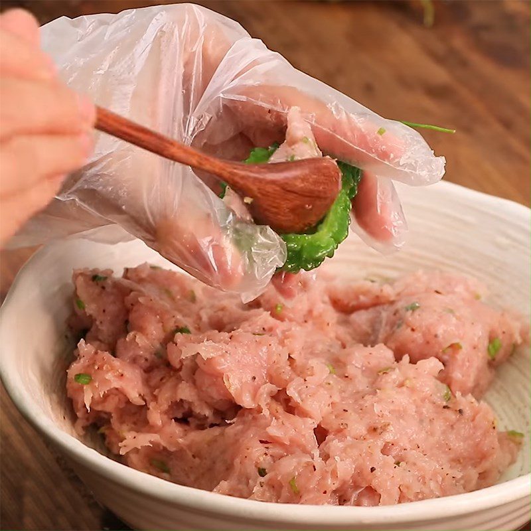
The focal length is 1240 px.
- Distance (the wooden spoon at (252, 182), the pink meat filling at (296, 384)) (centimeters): 9.5
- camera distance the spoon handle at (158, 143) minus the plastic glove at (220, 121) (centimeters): -10.3
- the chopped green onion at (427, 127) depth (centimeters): 55.9
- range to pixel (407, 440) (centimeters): 52.7
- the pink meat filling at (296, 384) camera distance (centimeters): 53.3
